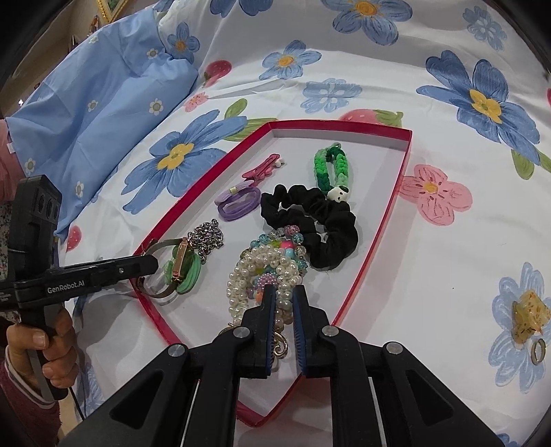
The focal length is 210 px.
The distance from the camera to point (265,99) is 36.3 centimetres.
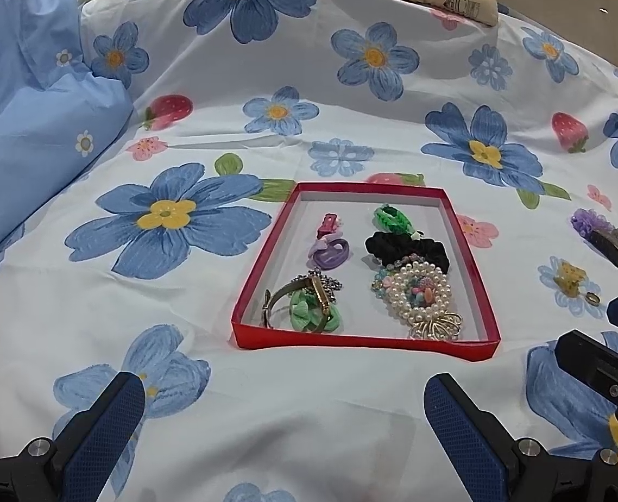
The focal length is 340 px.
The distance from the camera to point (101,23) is 53.7 centimetres.
